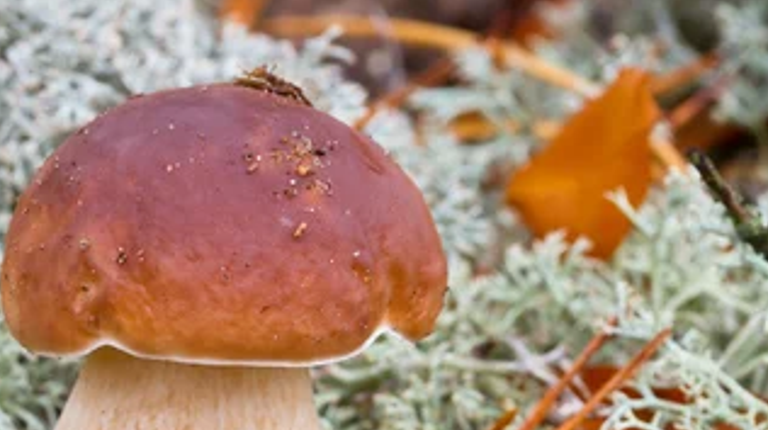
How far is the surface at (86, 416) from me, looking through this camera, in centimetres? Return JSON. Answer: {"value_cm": 25.5}
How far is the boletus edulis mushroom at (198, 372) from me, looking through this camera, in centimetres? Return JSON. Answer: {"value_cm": 24.7}
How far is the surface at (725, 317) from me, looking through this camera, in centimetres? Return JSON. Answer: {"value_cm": 30.2}
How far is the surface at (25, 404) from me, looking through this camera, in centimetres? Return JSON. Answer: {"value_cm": 29.7}
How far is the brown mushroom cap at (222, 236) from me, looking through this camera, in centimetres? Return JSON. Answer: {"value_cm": 22.8}
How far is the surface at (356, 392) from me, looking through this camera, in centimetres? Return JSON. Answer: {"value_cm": 30.6}
